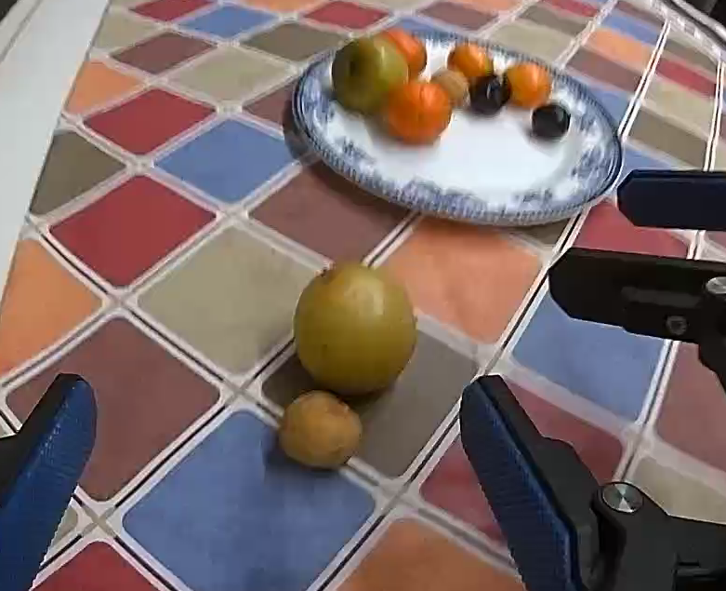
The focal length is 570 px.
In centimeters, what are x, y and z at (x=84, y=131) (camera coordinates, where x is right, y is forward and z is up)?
(-17.9, 32.7, 10.4)

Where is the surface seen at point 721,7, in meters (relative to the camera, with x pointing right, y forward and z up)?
(1.219, 1.427, 0.871)

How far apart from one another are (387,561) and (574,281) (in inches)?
4.49

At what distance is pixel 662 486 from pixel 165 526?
19.4 centimetres

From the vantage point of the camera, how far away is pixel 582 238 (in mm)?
299

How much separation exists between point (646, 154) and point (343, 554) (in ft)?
1.08

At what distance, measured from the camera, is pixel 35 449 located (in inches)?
3.27

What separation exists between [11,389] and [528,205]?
0.873 feet

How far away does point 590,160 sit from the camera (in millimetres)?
330

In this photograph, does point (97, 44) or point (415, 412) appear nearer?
point (415, 412)

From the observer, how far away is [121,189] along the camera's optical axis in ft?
0.96

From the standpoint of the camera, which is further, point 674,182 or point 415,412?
point 415,412

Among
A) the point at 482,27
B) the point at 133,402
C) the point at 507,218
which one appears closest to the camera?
the point at 133,402

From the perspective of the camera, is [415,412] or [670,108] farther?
[670,108]

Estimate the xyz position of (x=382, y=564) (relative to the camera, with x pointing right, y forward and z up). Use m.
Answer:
(0.009, 0.183, -0.093)

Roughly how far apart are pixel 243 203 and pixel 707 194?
8.81 inches

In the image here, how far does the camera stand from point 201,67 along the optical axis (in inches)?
15.37

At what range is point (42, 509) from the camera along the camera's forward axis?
8.1cm

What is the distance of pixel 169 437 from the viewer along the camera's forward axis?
0.20 meters

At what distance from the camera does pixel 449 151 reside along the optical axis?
0.33 meters

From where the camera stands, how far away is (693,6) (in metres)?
0.68

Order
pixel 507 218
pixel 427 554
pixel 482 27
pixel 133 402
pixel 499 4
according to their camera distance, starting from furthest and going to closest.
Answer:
pixel 499 4 → pixel 482 27 → pixel 507 218 → pixel 133 402 → pixel 427 554

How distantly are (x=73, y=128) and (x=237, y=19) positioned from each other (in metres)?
0.20
